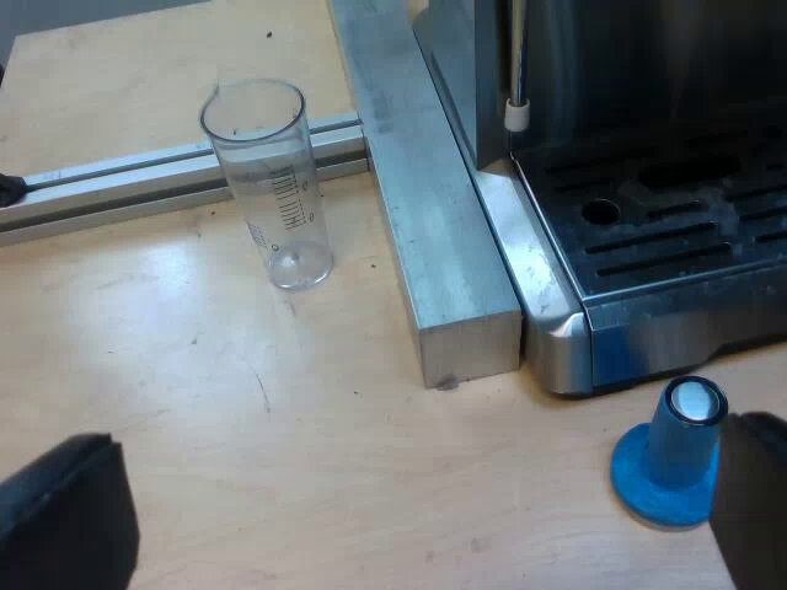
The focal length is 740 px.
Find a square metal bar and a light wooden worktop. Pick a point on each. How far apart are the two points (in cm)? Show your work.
Square metal bar: at (431, 221), depth ~ 39.9 cm
Light wooden worktop: at (246, 430), depth ~ 38.6 cm
Difference in the image plane ~ 14.6 cm
Depth difference = 39.9 - 38.6 = 1.3 cm
Straight-line distance = sqrt(difference in the image plane**2 + depth difference**2) = sqrt(14.6**2 + 1.3**2) = 14.7 cm
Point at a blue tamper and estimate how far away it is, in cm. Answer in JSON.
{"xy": [674, 457], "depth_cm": 31.0}
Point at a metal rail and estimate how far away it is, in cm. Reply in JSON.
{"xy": [123, 184], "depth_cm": 47.8}
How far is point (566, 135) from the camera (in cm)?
41.7
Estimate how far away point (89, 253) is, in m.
0.483
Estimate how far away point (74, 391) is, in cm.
41.3
